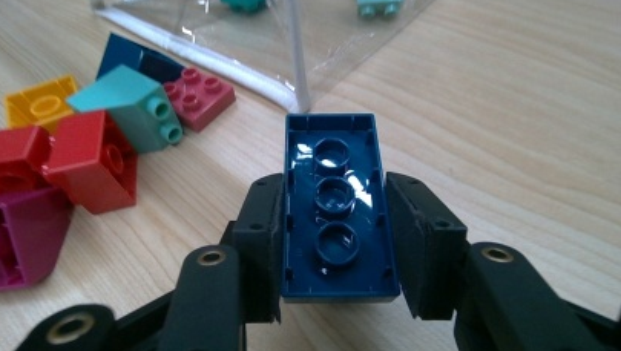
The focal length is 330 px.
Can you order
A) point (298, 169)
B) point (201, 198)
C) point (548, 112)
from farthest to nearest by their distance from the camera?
point (548, 112) > point (201, 198) > point (298, 169)

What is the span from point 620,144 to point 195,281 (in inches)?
8.01

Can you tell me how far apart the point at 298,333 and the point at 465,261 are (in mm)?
71

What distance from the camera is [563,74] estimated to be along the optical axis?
0.195m

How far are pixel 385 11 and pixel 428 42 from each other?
0.039 m

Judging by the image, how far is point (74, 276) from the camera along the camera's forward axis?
13.0 cm

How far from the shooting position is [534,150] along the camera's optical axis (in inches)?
6.37

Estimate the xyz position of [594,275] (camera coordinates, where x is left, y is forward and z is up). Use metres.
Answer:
(-0.107, 0.126, -0.038)

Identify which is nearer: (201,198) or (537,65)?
(201,198)

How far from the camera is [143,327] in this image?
0.193ft

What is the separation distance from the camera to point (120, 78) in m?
0.153

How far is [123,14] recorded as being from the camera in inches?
9.49

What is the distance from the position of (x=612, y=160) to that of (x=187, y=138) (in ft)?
0.680

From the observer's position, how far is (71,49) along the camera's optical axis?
224 millimetres

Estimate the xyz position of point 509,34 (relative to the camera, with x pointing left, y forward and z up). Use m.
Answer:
(-0.132, 0.221, 0.094)

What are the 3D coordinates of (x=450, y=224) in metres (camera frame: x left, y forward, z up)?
(-0.029, 0.070, -0.010)

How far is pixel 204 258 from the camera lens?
6.7 cm

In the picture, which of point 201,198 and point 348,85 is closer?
point 201,198

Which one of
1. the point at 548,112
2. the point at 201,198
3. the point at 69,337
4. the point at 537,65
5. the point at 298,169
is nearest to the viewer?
the point at 69,337

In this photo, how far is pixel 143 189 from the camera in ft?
0.505

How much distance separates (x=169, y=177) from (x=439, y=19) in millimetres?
207

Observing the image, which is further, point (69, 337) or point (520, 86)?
point (520, 86)

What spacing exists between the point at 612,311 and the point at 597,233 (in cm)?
3.2
